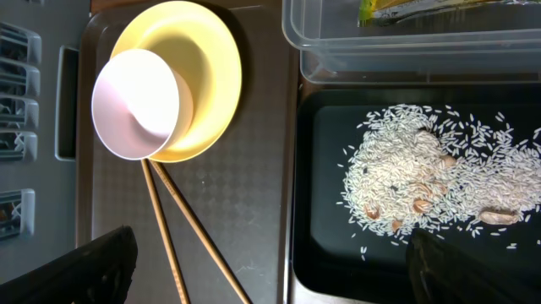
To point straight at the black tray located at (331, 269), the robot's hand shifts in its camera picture down.
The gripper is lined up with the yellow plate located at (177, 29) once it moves eleven centimetres to the left and seven centimetres up.
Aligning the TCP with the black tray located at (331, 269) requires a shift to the right.
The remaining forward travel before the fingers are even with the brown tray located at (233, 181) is twenty centimetres.
